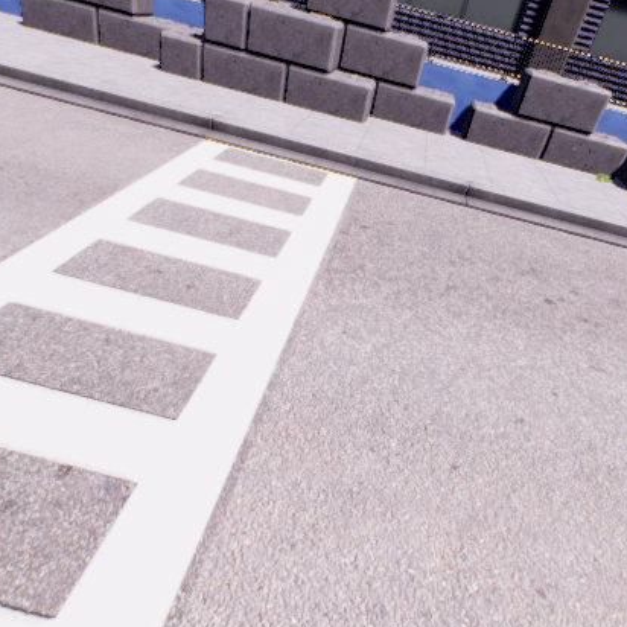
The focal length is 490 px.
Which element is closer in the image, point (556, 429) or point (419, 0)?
point (556, 429)

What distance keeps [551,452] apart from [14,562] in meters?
3.87

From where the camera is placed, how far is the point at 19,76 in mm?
9857

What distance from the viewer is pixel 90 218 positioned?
6.03 m

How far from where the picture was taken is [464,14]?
43.3ft

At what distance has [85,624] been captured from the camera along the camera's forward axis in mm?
2504

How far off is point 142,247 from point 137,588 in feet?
12.7

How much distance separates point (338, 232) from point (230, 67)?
6861 millimetres

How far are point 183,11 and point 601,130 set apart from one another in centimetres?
1125

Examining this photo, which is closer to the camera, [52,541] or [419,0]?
[52,541]

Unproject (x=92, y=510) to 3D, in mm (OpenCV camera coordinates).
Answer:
(-1316, 1192, 3011)

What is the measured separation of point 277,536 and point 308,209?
5.32 meters

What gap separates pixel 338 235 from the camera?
6.88 metres

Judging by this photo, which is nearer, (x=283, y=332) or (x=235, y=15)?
(x=283, y=332)

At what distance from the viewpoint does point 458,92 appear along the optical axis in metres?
12.6

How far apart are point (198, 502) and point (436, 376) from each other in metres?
2.48

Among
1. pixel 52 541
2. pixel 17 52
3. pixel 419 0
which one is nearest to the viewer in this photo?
pixel 52 541

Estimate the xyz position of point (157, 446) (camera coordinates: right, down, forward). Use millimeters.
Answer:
(-1069, 935, 3463)

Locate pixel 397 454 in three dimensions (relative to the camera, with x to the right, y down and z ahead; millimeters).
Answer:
(673, 1105, 3728)

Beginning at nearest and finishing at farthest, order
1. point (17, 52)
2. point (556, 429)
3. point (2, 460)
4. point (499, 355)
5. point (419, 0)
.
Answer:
1. point (2, 460)
2. point (556, 429)
3. point (499, 355)
4. point (17, 52)
5. point (419, 0)

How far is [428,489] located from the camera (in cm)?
349

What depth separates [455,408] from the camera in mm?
4269

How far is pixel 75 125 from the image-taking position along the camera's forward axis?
8.60 m
